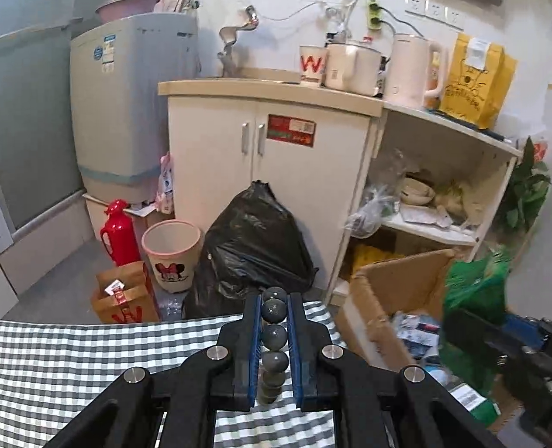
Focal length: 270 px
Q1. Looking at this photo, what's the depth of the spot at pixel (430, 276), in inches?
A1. The spot at pixel (430, 276) sits about 16.0 inches away.

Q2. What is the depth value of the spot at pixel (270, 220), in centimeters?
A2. Its depth is about 79.5 centimeters.

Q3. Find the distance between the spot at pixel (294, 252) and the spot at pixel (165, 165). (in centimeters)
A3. Around 57.8 centimeters, point to point.

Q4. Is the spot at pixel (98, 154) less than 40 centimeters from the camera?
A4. No

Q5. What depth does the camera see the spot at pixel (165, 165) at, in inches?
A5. The spot at pixel (165, 165) sits about 36.9 inches away.

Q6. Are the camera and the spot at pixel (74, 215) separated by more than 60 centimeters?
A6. Yes

